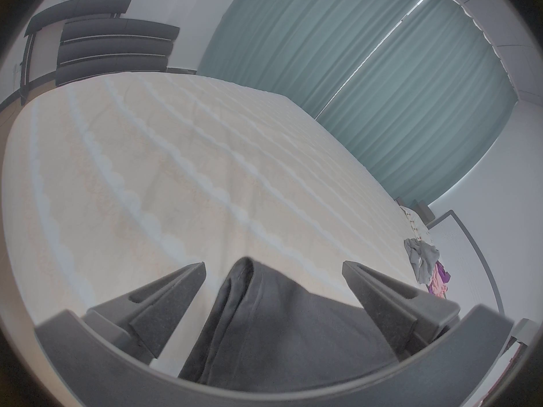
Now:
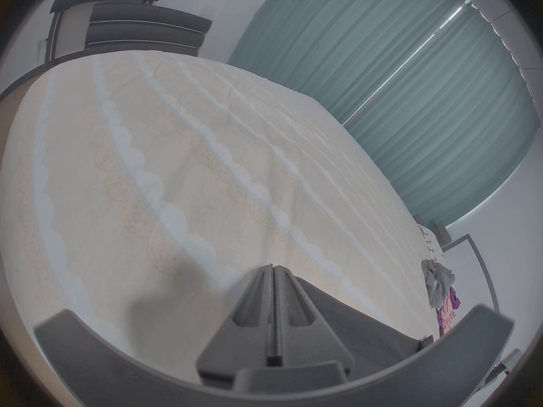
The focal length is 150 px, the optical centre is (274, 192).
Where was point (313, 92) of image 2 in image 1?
[285, 89]
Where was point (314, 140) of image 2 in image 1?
[280, 139]
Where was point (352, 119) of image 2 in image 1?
[326, 112]
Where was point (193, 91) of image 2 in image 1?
[160, 110]
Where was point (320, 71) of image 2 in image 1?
[290, 67]
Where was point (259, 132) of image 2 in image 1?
[221, 141]
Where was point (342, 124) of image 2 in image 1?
[315, 117]
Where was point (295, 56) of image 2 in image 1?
[265, 55]
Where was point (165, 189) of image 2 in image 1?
[142, 202]
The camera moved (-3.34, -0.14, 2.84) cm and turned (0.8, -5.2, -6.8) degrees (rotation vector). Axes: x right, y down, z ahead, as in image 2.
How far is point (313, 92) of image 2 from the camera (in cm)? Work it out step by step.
In image 1: (285, 89)
Lens distortion: too large to triangulate
Depth by eye ≈ 131.9 cm
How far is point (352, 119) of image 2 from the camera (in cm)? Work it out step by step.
In image 1: (326, 112)
Lens distortion: too large to triangulate
Depth by eye ≈ 125.5 cm
